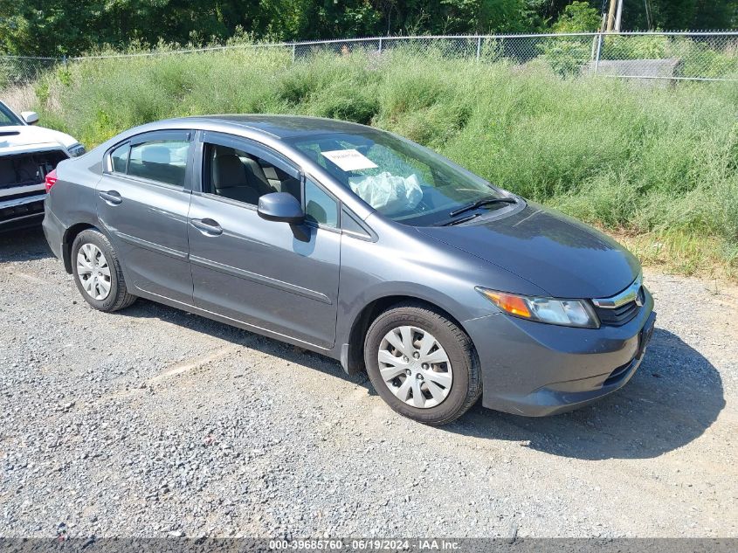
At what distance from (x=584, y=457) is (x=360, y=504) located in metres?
1.32

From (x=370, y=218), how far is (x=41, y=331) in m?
2.95

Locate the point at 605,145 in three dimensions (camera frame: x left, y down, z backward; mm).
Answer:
(-2872, -1590, -8125)

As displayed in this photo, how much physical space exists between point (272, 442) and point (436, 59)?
393 inches

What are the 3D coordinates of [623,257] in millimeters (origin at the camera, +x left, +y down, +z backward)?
(-1627, -123, -4285)

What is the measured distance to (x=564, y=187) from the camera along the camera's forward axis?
813 centimetres

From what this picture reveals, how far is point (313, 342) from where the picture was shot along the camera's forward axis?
4.27 meters

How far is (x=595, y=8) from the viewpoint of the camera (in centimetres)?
3612

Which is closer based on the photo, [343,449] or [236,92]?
[343,449]

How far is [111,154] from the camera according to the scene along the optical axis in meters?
5.44

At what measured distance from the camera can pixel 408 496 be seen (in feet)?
10.8

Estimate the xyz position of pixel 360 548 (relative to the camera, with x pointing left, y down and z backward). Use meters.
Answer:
(0.04, 1.20, -2.96)

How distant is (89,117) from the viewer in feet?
46.1

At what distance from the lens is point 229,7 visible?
1175 inches

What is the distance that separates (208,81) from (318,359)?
9927 millimetres

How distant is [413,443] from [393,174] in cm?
182

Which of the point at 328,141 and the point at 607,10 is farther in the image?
the point at 607,10

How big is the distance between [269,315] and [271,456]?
108 centimetres

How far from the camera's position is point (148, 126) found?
17.4ft

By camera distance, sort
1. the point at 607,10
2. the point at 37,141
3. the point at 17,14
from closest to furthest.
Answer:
the point at 37,141
the point at 17,14
the point at 607,10

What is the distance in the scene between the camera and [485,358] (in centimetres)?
361

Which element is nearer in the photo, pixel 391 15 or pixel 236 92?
pixel 236 92

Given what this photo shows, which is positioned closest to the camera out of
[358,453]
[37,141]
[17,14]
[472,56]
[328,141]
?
[358,453]
